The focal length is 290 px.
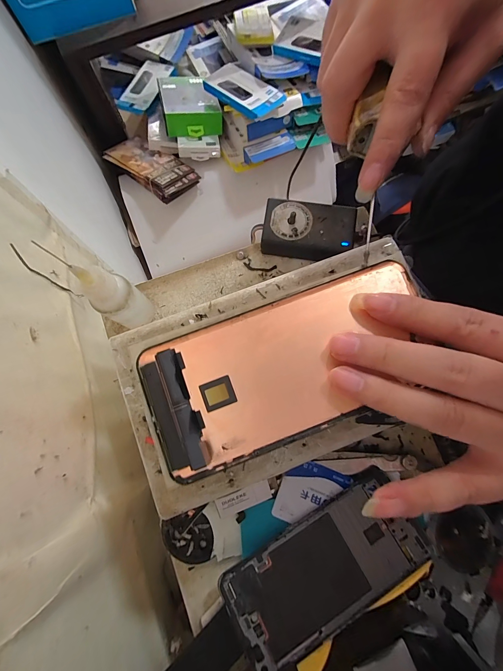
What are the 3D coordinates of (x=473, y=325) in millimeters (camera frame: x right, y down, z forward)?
(110, -5, 145)

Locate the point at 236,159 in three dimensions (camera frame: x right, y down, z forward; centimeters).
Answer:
(-4.0, -46.6, 77.9)

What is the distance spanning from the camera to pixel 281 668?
0.22 meters

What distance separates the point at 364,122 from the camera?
0.575 ft

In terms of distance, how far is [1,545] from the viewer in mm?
188

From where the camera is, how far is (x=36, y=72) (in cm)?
60.6

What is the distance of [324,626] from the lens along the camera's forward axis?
22.1 centimetres

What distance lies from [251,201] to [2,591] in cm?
85.8

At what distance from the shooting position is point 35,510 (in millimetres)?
218

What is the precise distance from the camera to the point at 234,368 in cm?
16.1

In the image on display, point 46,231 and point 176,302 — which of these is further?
point 46,231

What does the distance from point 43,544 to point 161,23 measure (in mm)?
885

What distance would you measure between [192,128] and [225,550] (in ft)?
2.85

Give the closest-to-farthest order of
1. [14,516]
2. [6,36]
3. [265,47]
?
[14,516] → [6,36] → [265,47]

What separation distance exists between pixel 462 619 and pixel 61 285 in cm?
51.2

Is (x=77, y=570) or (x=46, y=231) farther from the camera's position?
(x=46, y=231)

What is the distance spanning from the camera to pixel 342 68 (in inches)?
6.60

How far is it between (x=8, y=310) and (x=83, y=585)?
0.775ft

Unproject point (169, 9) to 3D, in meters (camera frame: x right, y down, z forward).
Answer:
(-0.167, -0.668, 0.601)

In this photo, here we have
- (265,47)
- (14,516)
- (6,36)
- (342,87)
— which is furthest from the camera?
(265,47)

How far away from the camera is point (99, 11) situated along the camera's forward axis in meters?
0.58

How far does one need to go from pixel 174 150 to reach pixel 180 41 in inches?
13.76

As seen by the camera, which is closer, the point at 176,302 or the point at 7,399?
the point at 7,399
